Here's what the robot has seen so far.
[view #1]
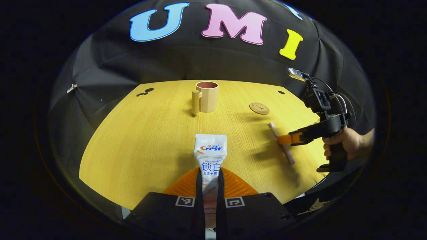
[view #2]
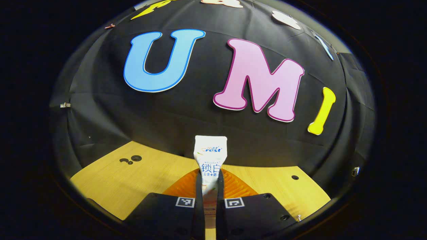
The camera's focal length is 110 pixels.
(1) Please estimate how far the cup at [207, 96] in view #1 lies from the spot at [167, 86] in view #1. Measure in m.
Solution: About 0.336 meters.
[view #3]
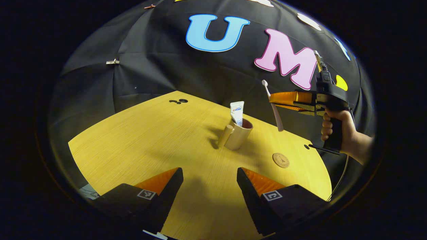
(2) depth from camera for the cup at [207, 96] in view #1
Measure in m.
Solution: 0.290 meters from the camera.
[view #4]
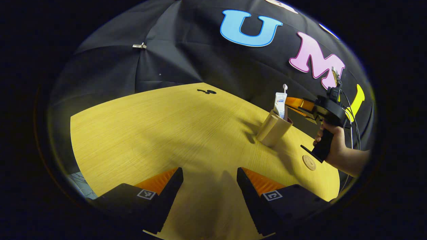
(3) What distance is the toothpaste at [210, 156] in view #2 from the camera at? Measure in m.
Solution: Somewhere near 0.125 meters.
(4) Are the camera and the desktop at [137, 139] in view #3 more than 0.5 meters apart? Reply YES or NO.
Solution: NO
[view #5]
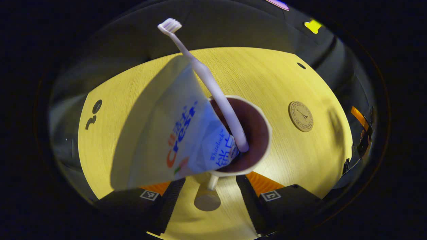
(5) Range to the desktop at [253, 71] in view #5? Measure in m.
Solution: About 0.275 meters from the camera.
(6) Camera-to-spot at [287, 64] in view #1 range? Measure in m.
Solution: Roughly 0.509 meters from the viewpoint.
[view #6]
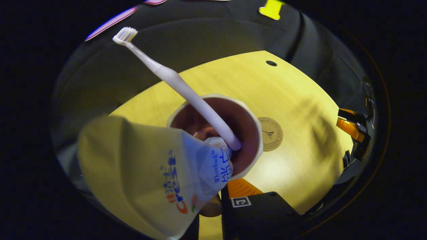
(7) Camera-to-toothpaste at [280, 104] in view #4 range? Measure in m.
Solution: The camera is 0.253 meters from the toothpaste at [280, 104] in view #4.
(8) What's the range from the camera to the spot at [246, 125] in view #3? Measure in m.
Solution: 0.349 meters from the camera.
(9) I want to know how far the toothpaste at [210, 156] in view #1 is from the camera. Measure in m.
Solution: About 0.133 meters from the camera.
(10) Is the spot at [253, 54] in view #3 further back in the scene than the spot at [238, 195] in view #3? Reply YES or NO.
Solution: YES
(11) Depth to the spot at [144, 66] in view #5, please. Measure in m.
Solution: Looks like 0.248 meters.
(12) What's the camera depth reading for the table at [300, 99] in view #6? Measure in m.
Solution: Estimated at 0.262 meters.
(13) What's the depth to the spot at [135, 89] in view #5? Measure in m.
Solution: It's about 0.221 meters away.
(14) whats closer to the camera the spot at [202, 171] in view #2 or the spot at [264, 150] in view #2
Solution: I'd say the spot at [202, 171] in view #2.
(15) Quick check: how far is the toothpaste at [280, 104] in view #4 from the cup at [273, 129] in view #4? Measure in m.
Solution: About 0.080 meters.
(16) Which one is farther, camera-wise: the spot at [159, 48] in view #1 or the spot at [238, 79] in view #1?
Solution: It would be the spot at [238, 79] in view #1.
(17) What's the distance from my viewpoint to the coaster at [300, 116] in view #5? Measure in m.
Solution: It's 0.213 meters away.
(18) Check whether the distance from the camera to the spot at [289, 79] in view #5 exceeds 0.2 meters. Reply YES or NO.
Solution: YES
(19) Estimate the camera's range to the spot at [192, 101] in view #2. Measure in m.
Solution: 0.362 meters.
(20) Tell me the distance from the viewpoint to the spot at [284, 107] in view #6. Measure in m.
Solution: The spot at [284, 107] in view #6 sits about 0.266 meters away.
